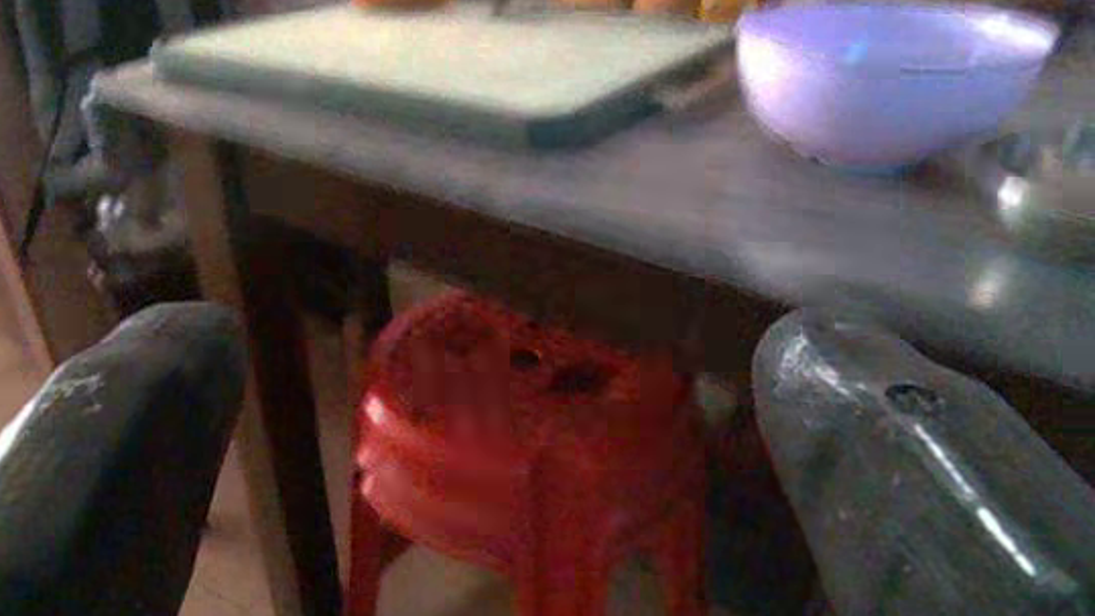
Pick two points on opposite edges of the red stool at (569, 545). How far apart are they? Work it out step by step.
Physical span ≈ 34.6 cm
Edge pixels: (353, 537), (700, 550)
Apparent span = √((700 − 353)² + (550 − 537)²) = 347 px
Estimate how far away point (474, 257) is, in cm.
46.2
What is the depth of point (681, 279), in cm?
37.0
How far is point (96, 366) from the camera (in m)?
0.073
